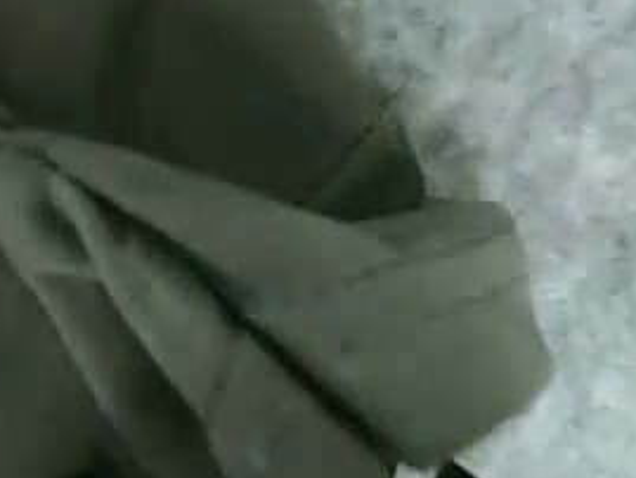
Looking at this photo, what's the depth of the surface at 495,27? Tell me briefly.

The surface at 495,27 lies at roughly 13.8 centimeters from the camera.

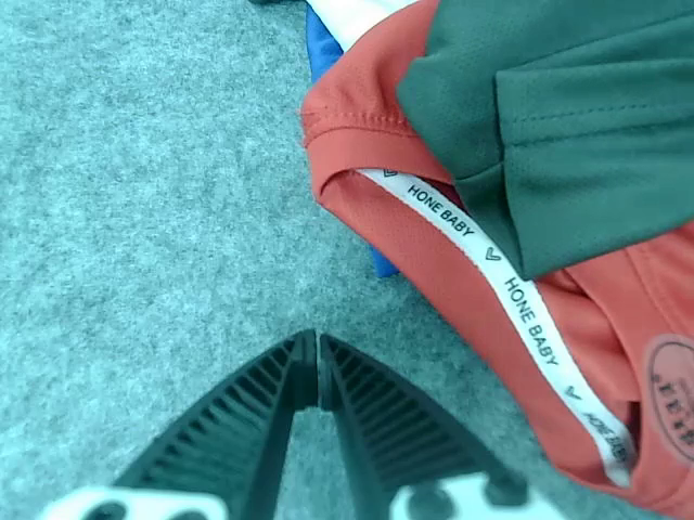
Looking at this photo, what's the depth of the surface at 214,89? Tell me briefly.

The surface at 214,89 lies at roughly 19.1 centimeters from the camera.

